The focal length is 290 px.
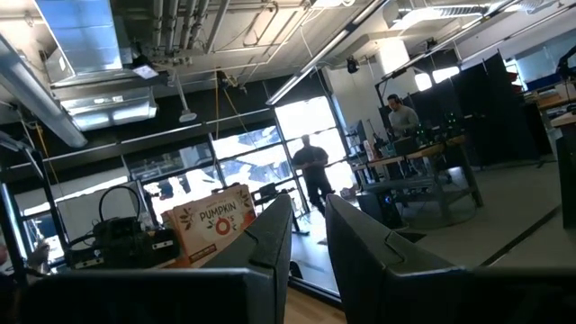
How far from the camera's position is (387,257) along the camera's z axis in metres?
0.063

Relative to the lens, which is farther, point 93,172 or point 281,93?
point 281,93

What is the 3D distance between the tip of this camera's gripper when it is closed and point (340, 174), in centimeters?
518.5

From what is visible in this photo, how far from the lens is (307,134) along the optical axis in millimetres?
5209

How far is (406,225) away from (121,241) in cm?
341.4

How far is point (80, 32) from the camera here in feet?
7.753

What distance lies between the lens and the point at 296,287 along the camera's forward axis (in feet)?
2.309

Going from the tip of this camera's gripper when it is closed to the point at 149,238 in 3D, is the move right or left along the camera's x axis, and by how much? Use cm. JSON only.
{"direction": "left", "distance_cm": 29.1}

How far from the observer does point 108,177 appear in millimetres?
3991

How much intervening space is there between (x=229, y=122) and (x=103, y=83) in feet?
6.270

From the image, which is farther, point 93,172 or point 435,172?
point 93,172

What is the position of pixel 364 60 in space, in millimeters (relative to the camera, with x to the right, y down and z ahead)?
(1432, -1864, 5331)

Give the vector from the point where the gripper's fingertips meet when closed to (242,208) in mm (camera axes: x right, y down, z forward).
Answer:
(-127, 103, 661)

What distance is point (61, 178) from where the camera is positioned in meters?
3.772

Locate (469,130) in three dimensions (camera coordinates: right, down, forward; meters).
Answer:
(2.712, -0.481, 4.298)

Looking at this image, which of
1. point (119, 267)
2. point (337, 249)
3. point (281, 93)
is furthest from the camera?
point (281, 93)

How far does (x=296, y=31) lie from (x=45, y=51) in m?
2.903

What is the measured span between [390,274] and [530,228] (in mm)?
3084

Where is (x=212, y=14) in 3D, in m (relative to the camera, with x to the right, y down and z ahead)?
(-0.812, -1.619, 3.182)

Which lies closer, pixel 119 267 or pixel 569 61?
pixel 119 267

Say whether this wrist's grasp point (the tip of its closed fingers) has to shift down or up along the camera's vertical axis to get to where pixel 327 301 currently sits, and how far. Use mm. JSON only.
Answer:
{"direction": "down", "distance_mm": 266}

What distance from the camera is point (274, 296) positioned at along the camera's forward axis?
0.185 ft

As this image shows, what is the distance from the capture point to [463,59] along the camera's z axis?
4929mm

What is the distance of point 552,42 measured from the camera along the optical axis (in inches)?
166.60

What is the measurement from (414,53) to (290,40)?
2.556 m

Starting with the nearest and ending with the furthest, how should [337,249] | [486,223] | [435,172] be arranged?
[337,249] < [486,223] < [435,172]

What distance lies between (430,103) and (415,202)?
1.560 m
